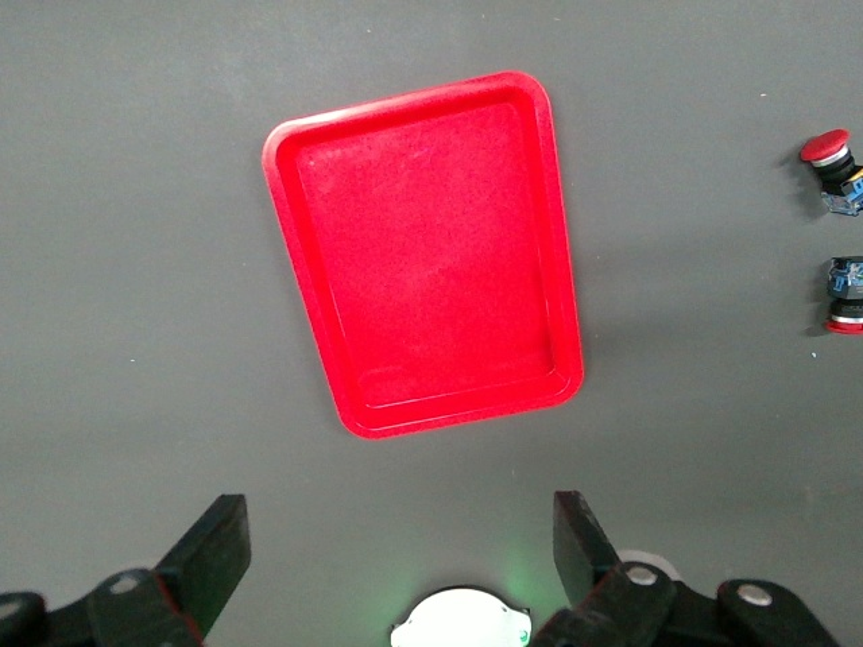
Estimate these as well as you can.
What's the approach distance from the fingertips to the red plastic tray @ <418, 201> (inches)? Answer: The approach-axis offset between the TCP and the red plastic tray @ <418, 201> is 14.2 in.
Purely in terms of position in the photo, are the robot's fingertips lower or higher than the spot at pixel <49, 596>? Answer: In the photo, the robot's fingertips appear higher than the spot at pixel <49, 596>.
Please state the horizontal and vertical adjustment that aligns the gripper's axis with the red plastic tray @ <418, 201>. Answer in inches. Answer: The alignment correction needed for the red plastic tray @ <418, 201> in the tool frame is 0.3 in to the left and 6.1 in up.
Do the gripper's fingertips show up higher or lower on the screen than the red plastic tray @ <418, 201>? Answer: In the image, the gripper's fingertips appear lower than the red plastic tray @ <418, 201>.
